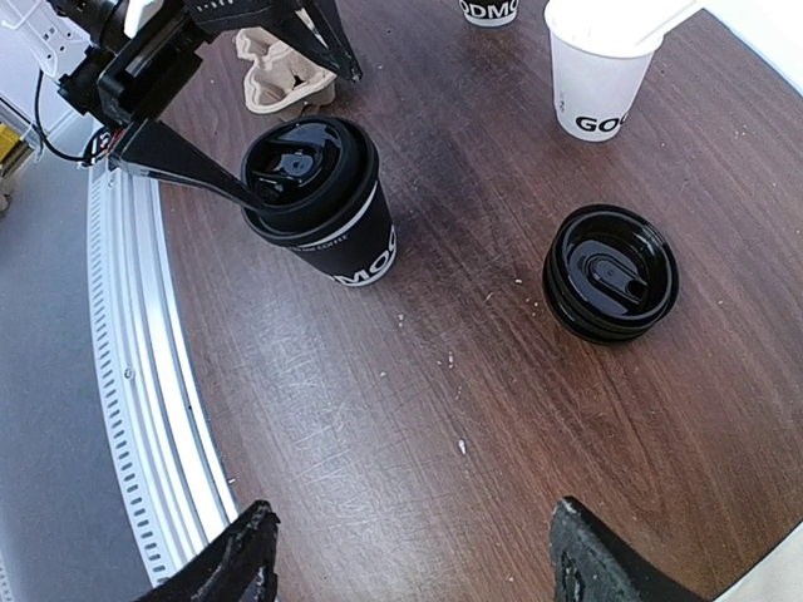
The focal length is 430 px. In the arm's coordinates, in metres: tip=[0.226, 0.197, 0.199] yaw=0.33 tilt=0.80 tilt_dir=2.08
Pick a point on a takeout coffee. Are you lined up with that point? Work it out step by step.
Takeout coffee: at (320, 202)
Spot straight below the gripper: (469, 480)
Offset right in the picture ≈ -0.060 m
Offset up in the picture ≈ 0.144 m
Picture right, in the arm's axes = (cos(yaw), sin(yaw)) = (cos(0.33), sin(0.33)) = (0.946, 0.324)
Picture up, in the arm's axes = (-sin(yaw), cos(yaw)) = (-0.324, 0.946)
Move = offset right × picture right + offset up × picture up = -0.060 × (0.946, 0.324) + 0.144 × (-0.324, 0.946) = (-0.103, 0.117) m
Target = tip + move = (0.226, 0.197) + (-0.103, 0.117) = (0.123, 0.314) m
Length of the move = √((-0.103)² + 0.117²) = 0.156 m
Lined up (within 0.02 m)? 0.156 ≥ 0.02, so no
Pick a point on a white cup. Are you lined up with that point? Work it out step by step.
White cup: at (602, 75)
Spot straight below the gripper: (469, 480)
Offset right in the picture ≈ 0.122 m
Offset up in the picture ≈ 0.252 m
Picture right, in the arm's axes = (cos(yaw), sin(yaw)) = (cos(0.33), sin(0.33)) = (0.946, 0.324)
Picture up, in the arm's axes = (-sin(yaw), cos(yaw)) = (-0.324, 0.946)
Move = offset right × picture right + offset up × picture up = 0.122 × (0.946, 0.324) + 0.252 × (-0.324, 0.946) = (0.034, 0.278) m
Target = tip + move = (0.226, 0.197) + (0.034, 0.278) = (0.260, 0.475) m
Length of the move = √(0.034² + 0.278²) = 0.280 m
Lined up (within 0.02 m)? 0.280 ≥ 0.02, so no
